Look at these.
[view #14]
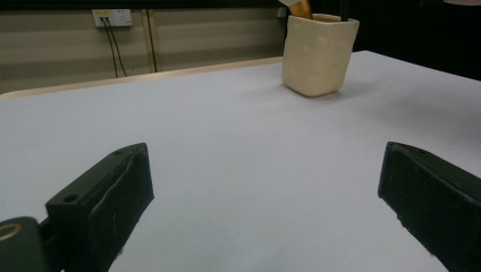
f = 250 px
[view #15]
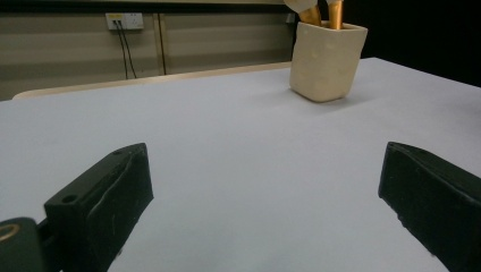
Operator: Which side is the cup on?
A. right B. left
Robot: A. right
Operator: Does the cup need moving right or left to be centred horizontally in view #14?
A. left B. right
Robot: A. left
